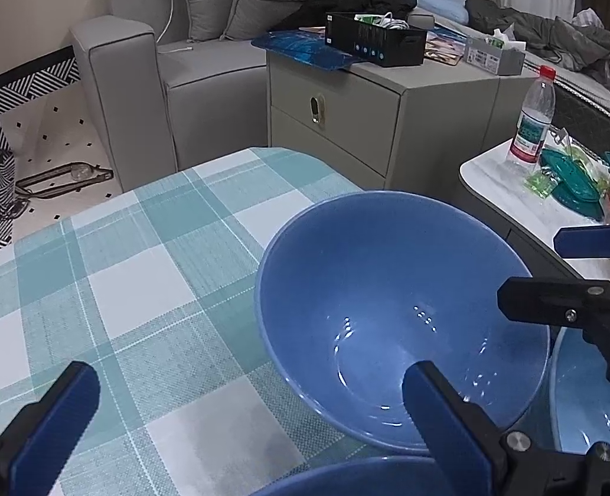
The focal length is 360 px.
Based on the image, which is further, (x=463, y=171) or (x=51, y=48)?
(x=51, y=48)

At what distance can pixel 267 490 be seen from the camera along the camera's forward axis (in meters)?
0.11

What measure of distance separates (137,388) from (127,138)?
883mm

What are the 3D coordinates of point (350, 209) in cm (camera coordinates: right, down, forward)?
(3.0, -2.5, 23.8)

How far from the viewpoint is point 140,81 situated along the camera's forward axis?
2.669 feet

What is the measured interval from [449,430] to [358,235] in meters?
0.17

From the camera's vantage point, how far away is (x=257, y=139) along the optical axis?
117.6 cm

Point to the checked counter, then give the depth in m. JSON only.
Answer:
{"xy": [48, 302], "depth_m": 0.259}

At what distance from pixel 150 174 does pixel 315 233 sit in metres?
0.95

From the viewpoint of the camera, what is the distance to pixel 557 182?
2.037 feet

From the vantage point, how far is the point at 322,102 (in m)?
0.72

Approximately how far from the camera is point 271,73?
823 mm

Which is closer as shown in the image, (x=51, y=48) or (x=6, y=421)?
(x=6, y=421)

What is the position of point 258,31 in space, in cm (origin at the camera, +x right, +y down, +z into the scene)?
(-15.1, -83.5, 120.8)

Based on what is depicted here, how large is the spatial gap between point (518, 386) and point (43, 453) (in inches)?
8.01

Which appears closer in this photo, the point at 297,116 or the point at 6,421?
the point at 6,421

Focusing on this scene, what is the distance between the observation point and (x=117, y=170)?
0.94 meters

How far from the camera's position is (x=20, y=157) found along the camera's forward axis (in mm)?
1277
